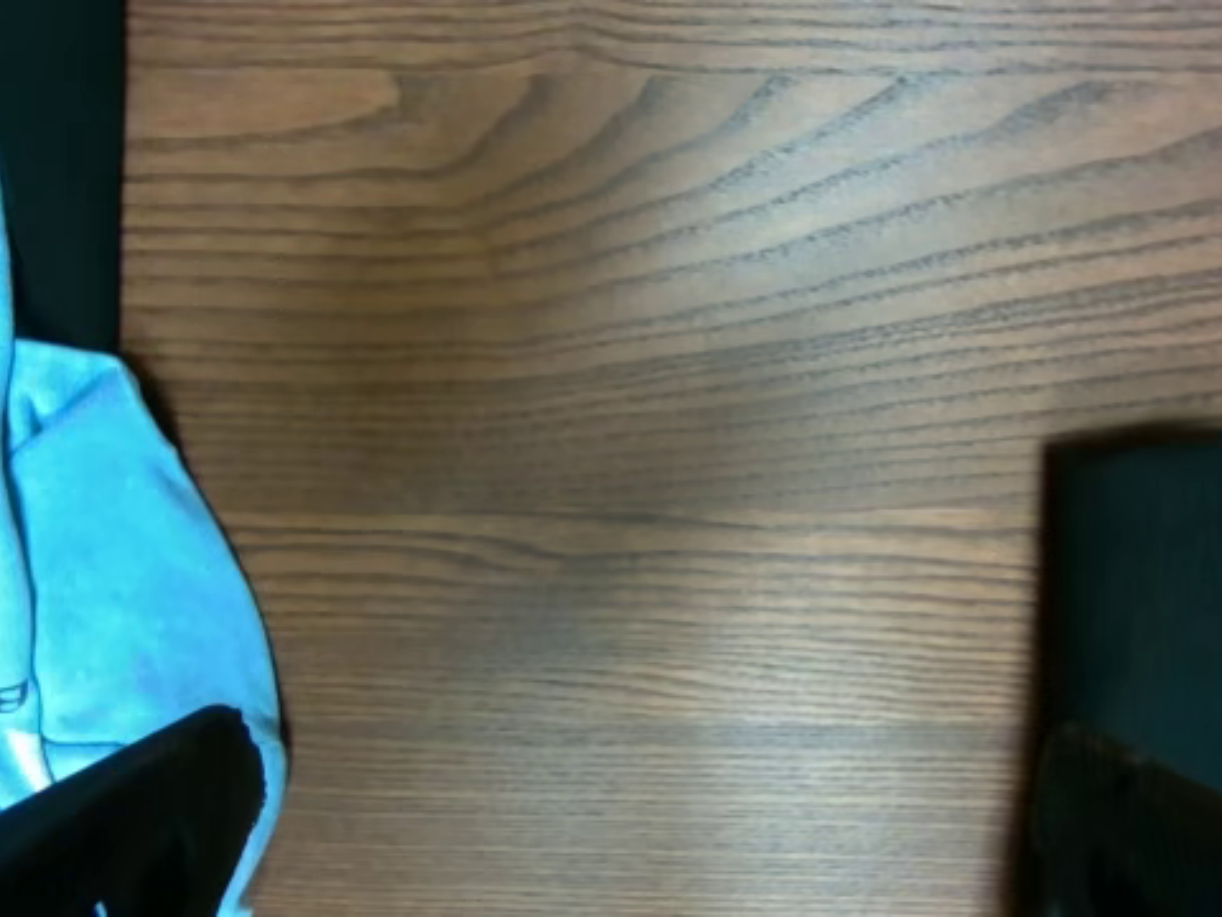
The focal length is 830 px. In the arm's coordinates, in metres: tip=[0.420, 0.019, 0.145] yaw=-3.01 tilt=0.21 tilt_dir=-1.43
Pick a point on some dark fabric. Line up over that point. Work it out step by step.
Dark fabric: pixel (44, 42)
Spot straight below the gripper: (648, 448)
Error right in the picture ≈ -0.148 m
Error up in the picture ≈ 0.105 m
Picture right, in the arm's axes = (cos(yaw), sin(yaw)) = (cos(-3.01), sin(-3.01)) = (-0.991, -0.131)
Picture up, in the arm's axes = (-sin(yaw), cos(yaw)) = (0.131, -0.991)
Move = error right · picture right + error up · picture up = -0.148 · (-0.991, -0.131) + 0.105 · (0.131, -0.991) = (0.160, -0.085) m
Target = tip + move = (0.420, 0.019) + (0.160, -0.085) = (0.580, -0.066) m
Distance to move = √(0.160² + (-0.085)²) = 0.181 m
Already lined up (within 0.02 m)? 0.181 ≥ 0.02, so no
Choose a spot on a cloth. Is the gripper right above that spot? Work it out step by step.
Cloth: pixel (44, 610)
Spot straight below the gripper: (648, 448)
Error right in the picture ≈ -0.175 m
Error up in the picture ≈ -0.045 m
Picture right, in the arm's axes = (cos(yaw), sin(yaw)) = (cos(-3.01), sin(-3.01)) = (-0.991, -0.131)
Picture up, in the arm's axes = (-sin(yaw), cos(yaw)) = (0.131, -0.991)
Move = error right · picture right + error up · picture up = -0.175 · (-0.991, -0.131) + (-0.045) · (0.131, -0.991) = (0.168, 0.068) m
Target = tip + move = (0.420, 0.019) + (0.168, 0.068) = (0.588, 0.087) m
Distance to move = √(0.168² + 0.068²) = 0.181 m
Lined up (within 0.02 m)? 0.181 ≥ 0.02, so no
